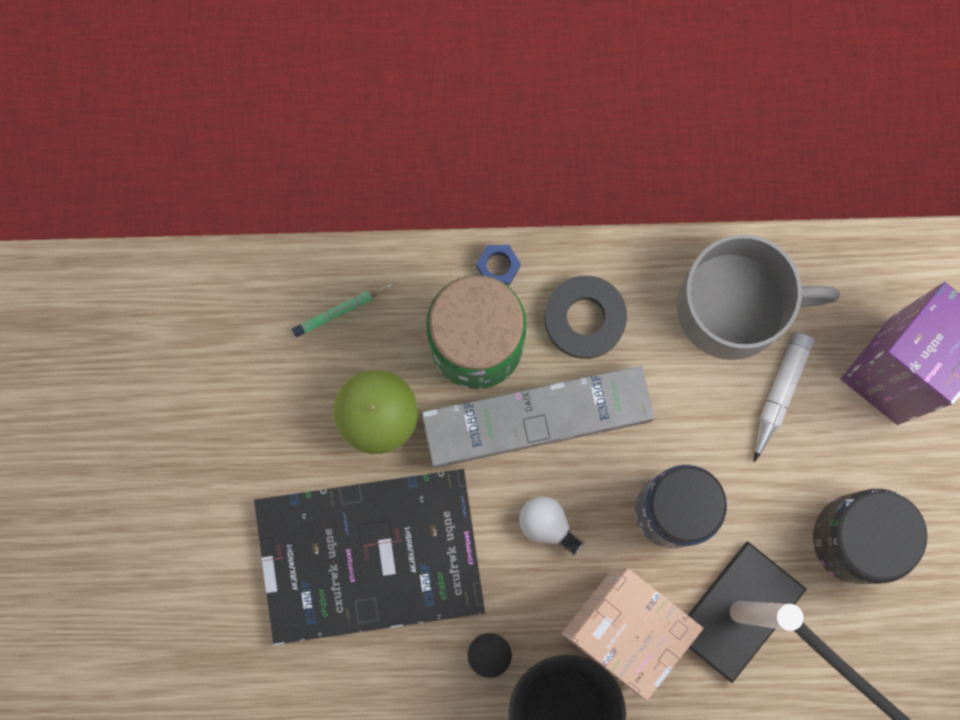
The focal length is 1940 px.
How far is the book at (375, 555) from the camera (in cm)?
159.2
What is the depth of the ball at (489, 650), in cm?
154.3
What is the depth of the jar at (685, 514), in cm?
146.1
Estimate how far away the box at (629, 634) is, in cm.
141.3
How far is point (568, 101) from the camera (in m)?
2.410
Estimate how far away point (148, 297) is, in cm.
163.2
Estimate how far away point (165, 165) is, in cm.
240.1
